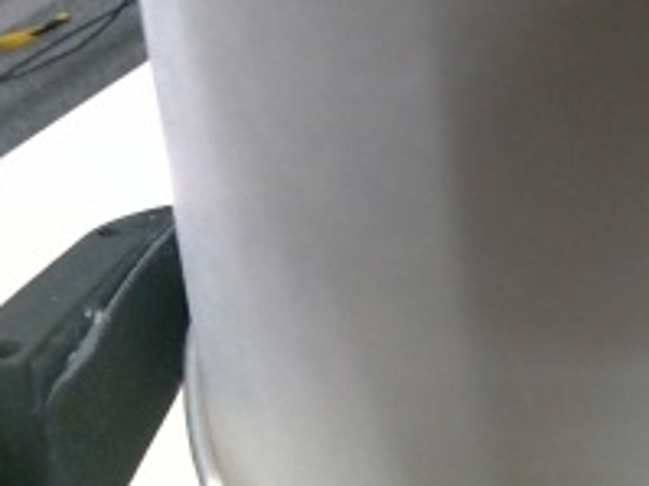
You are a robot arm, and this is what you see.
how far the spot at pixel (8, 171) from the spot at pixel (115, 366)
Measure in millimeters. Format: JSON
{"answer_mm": 465}
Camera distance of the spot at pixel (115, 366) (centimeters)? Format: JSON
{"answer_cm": 7.8}
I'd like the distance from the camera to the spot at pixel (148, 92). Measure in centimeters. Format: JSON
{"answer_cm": 54.2}
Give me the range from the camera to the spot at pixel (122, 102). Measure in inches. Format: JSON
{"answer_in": 21.1}
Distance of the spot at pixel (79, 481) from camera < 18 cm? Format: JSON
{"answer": true}
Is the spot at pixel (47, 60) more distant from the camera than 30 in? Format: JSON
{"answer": true}
